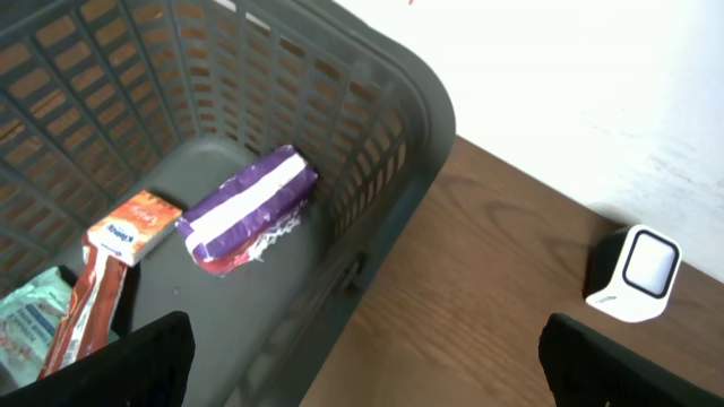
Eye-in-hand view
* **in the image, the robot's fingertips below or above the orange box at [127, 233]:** below
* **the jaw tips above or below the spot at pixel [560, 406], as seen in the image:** above
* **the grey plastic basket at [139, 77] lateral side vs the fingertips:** left
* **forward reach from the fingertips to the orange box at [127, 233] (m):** 0.244
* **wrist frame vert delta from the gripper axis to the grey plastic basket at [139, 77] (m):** up by 0.028
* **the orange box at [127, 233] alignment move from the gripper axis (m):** left by 0.239 / down by 0.116
